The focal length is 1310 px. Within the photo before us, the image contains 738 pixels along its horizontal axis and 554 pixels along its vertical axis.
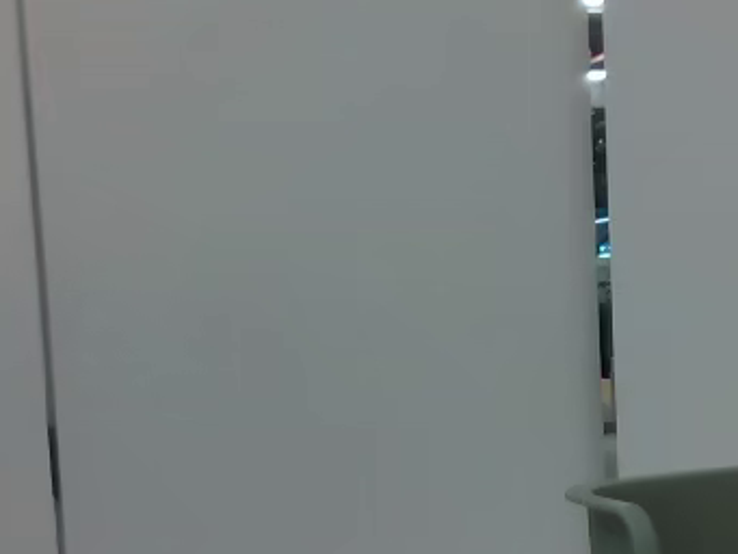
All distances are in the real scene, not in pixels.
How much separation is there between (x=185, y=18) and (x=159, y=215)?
4.95 inches

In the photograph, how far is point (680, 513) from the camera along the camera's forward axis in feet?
1.703

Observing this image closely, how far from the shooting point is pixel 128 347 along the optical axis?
818 millimetres

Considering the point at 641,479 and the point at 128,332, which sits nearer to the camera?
the point at 641,479

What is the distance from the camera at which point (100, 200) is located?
2.683 feet

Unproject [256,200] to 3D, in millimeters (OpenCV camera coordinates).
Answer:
(-73, -49, 850)

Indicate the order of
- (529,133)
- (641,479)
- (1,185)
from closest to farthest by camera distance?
(641,479) < (1,185) < (529,133)

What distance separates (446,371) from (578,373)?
101 mm

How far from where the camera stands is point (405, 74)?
888 mm

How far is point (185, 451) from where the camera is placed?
826 millimetres

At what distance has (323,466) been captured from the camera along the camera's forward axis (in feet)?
2.807

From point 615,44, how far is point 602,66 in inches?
0.65

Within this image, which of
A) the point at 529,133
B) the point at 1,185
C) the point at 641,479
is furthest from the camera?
the point at 529,133

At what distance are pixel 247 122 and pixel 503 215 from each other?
0.188m

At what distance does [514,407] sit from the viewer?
904 millimetres

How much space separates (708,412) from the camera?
2.738 feet

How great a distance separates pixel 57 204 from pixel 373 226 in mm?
205

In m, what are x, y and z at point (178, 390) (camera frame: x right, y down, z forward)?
(-0.121, 0.072, 0.826)

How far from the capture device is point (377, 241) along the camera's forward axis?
34.47 inches

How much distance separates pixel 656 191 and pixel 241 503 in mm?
344

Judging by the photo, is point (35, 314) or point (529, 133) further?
point (529, 133)

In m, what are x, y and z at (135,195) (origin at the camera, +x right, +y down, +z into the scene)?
(-0.146, -0.050, 0.825)

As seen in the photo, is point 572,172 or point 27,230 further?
point 572,172
